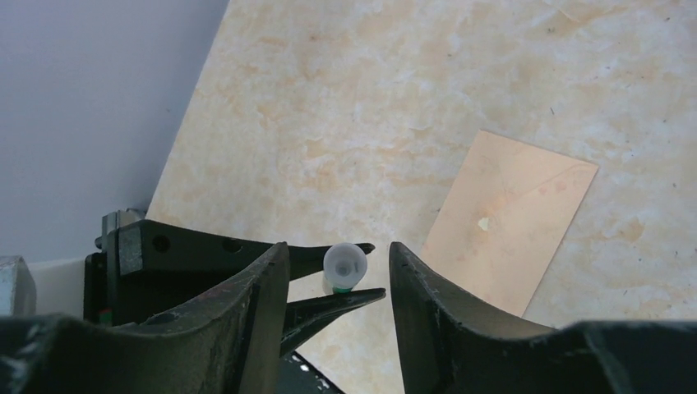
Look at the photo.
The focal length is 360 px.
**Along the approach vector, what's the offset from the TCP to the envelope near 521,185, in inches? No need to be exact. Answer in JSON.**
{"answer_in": 6}

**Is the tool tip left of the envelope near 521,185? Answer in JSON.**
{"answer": true}

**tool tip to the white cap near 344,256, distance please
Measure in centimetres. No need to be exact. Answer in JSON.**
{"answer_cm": 2}

